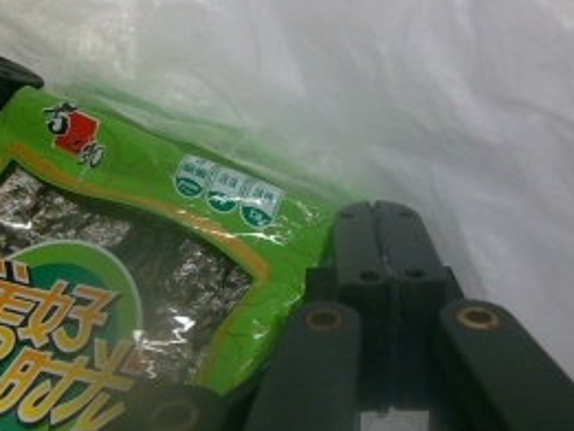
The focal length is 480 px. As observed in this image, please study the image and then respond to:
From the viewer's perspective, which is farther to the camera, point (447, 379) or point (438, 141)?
point (438, 141)

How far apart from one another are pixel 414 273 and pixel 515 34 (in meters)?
0.112

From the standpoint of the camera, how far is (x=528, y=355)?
0.194 ft

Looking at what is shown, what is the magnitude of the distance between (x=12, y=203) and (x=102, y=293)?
3.8cm

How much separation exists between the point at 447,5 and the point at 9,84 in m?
0.134

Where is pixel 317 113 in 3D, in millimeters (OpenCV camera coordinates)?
(10, -33, 155)

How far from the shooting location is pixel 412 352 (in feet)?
0.252

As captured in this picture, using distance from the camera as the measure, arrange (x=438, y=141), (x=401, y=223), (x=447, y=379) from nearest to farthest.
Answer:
(x=447, y=379) < (x=401, y=223) < (x=438, y=141)

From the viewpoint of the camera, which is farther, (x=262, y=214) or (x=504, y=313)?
(x=262, y=214)

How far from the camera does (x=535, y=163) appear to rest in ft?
0.428

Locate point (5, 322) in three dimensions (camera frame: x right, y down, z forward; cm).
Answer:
(-6.6, 2.5, 11.9)

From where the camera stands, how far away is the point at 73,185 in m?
0.129

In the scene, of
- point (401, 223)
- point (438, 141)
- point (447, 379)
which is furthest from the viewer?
point (438, 141)

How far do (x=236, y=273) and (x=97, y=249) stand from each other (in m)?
0.043

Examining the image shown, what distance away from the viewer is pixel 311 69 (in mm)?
160

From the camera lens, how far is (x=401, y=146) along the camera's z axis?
148mm

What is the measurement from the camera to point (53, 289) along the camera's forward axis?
0.394 ft

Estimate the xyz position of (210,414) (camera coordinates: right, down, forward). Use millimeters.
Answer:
(-9, 23, 56)

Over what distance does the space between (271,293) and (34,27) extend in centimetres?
15.3

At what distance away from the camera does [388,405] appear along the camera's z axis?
78mm

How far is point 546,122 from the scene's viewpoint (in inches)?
5.28

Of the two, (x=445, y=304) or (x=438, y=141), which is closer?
(x=445, y=304)

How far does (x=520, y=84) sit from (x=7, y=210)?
0.492ft
